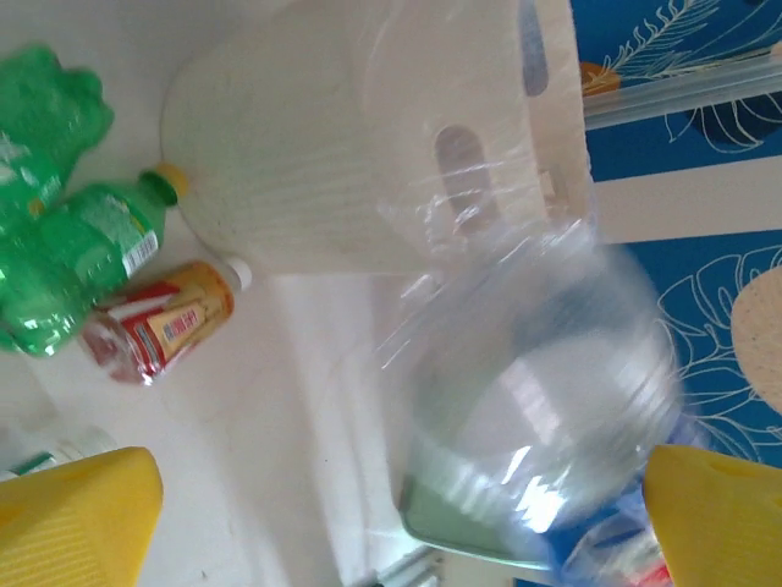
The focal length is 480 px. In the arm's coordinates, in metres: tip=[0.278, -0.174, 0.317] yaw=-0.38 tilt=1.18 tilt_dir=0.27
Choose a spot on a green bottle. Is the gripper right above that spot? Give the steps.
Green bottle: at (55, 115)
Where the gripper would land: left of the image
Gap right in the image ≈ 0.048 m
Gap up in the image ≈ 0.163 m
Image right, in the arm's axes = (cos(yaw), sin(yaw)) = (cos(-0.38), sin(-0.38)) = (0.929, -0.371)
Image up, in the arm's axes = (-sin(yaw), cos(yaw)) = (0.371, 0.929)
Move = gap right * image right + gap up * image up = 0.048 * (0.929, -0.371) + 0.163 * (0.371, 0.929) = (0.105, 0.134) m
New position = tip + move = (0.278, -0.174) + (0.105, 0.134) = (0.383, -0.040) m
Length of the move = sqrt(0.105^2 + 0.134^2) = 0.170 m
Lined up (within 0.02 m)? 0.170 >= 0.02, so no
